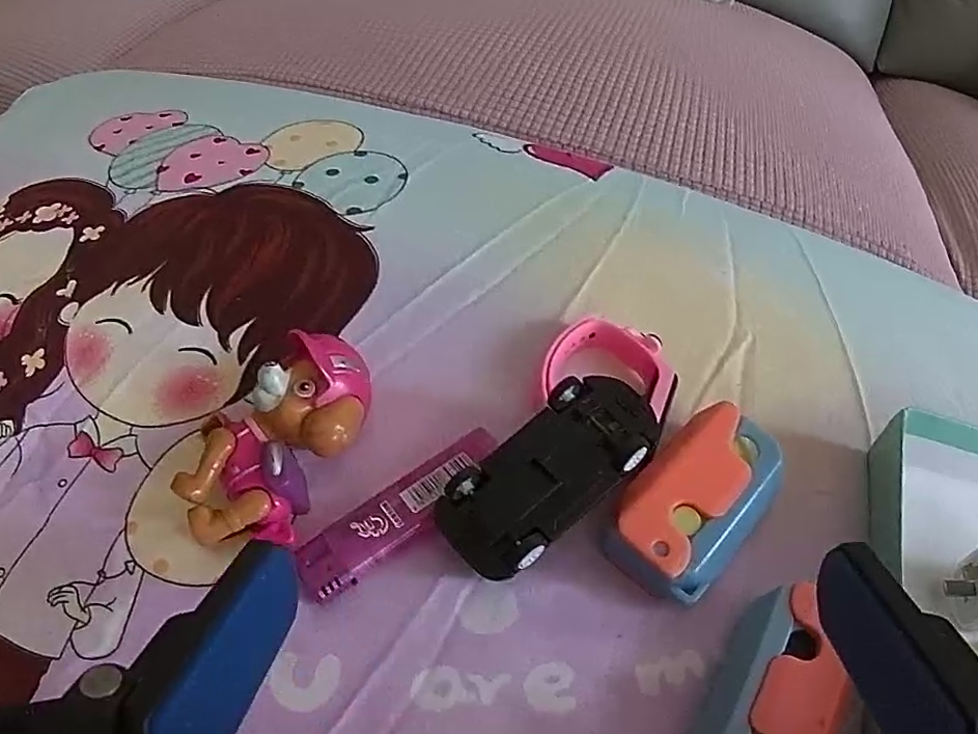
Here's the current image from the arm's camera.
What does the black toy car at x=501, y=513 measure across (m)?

Probably around 0.032 metres.

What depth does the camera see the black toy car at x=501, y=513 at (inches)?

Looks like 7.1 inches.

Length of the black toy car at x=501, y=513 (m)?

Maybe 0.075 metres.

